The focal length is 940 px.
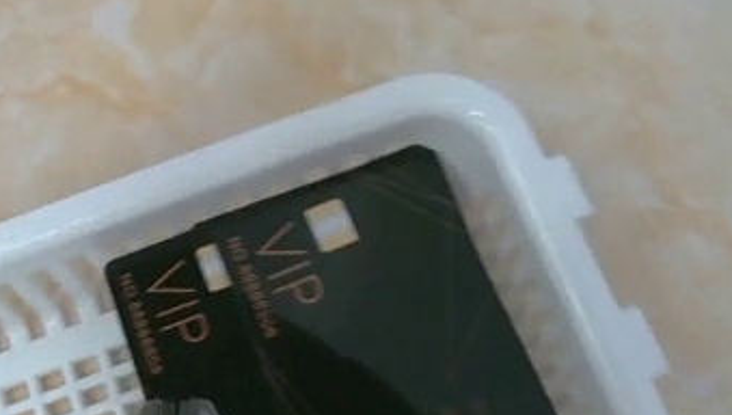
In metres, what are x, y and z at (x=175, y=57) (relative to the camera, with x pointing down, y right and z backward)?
(-0.041, -0.052, -0.256)

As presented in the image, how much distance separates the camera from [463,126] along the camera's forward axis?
8.29 inches

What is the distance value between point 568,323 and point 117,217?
0.318 feet

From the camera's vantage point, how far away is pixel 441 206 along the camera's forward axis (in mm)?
218

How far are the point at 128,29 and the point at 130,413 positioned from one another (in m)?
0.107

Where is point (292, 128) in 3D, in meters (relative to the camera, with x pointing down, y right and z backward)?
(-0.017, -0.016, -0.206)

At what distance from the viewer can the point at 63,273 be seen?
0.693 ft

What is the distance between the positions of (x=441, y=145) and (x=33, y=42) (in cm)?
12.0

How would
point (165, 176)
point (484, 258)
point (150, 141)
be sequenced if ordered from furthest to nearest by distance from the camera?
point (150, 141) > point (484, 258) > point (165, 176)

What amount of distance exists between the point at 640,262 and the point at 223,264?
103 millimetres

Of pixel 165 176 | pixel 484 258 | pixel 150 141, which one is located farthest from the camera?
pixel 150 141

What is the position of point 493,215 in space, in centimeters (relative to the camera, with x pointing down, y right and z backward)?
(0.2, 2.7, -21.4)

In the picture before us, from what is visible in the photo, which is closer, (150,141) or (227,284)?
(227,284)

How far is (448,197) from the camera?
21.9 cm

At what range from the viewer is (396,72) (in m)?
0.257

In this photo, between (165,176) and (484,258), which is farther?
(484,258)

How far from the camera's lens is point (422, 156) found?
222mm

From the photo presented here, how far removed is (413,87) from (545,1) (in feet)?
0.236

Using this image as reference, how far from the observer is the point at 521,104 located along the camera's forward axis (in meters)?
0.255

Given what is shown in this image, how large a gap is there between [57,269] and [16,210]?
41mm

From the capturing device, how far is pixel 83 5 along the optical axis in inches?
10.25

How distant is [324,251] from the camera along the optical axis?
213 millimetres
